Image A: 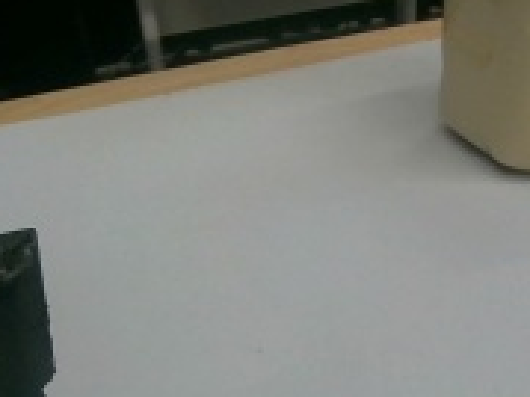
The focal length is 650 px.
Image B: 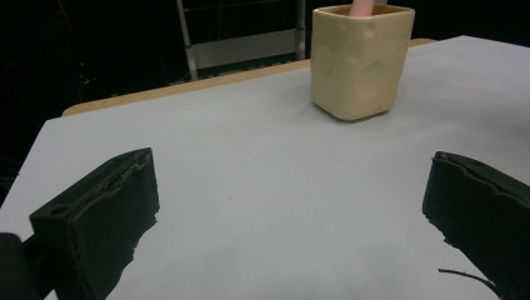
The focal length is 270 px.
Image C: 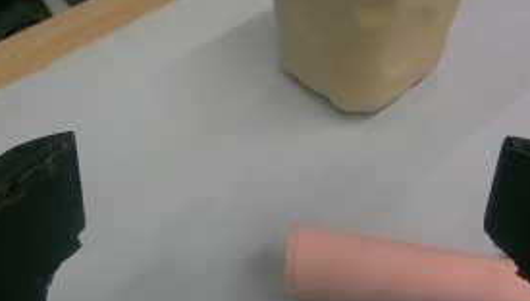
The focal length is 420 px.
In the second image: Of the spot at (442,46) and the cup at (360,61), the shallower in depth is the cup at (360,61).
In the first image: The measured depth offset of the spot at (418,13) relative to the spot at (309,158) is 1.53 m.
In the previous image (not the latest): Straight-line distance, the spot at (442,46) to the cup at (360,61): 0.39 m.
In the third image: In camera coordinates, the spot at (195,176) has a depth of 0.24 m.
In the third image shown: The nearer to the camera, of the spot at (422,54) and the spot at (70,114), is the spot at (422,54).
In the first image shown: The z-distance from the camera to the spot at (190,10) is 1.75 m.
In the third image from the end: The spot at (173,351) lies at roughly 0.23 m from the camera.
